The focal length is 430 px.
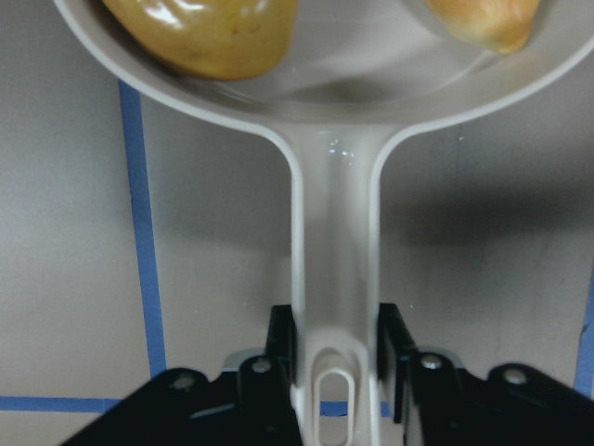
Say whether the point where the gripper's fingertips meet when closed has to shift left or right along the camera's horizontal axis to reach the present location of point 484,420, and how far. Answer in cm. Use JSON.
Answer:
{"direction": "right", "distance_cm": 2.5}

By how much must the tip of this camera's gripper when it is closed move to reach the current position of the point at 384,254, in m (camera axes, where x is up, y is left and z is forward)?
(0.022, -0.030, 0.065)

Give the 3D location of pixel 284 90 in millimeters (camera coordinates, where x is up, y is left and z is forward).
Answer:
(60, 9, 198)

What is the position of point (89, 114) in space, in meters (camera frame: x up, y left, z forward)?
(0.052, 0.105, 0.211)

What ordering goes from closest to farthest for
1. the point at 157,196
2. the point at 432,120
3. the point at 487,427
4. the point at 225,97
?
the point at 487,427
the point at 432,120
the point at 225,97
the point at 157,196

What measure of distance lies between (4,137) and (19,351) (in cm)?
11.9

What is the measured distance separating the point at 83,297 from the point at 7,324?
4.8 centimetres

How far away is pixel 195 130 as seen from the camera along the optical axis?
8.34 inches

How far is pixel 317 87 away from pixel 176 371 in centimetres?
13.9

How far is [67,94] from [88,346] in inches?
5.30

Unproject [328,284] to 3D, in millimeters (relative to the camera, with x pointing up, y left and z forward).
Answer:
(-23, -9, 157)

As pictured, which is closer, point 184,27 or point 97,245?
point 184,27

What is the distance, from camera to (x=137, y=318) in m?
0.236

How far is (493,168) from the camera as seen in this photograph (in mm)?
212

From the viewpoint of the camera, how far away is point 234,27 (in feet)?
0.518

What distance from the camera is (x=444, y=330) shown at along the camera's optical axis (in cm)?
23.3

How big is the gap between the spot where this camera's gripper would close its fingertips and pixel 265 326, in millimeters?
84

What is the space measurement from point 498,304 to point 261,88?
16.3 cm

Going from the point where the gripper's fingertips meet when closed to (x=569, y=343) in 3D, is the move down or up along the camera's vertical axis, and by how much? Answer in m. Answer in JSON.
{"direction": "down", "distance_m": 0.027}

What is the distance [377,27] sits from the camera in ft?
0.623

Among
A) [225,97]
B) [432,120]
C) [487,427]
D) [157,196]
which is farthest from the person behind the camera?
[157,196]

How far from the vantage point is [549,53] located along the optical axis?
15.9 cm

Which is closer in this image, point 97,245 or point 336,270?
point 336,270

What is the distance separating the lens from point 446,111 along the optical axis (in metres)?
0.162

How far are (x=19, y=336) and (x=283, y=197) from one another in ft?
0.552

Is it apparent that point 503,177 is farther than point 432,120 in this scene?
Yes

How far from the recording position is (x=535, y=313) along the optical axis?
0.752 feet
